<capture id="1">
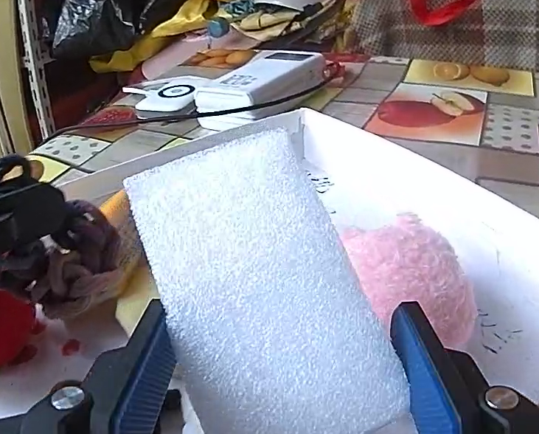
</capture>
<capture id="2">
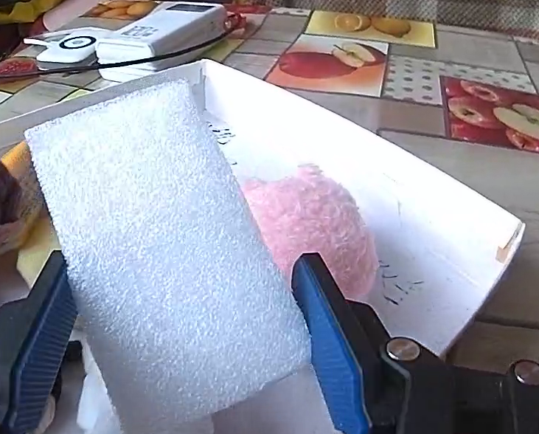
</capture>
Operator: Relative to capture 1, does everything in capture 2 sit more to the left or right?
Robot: left
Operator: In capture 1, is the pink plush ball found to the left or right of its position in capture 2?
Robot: right
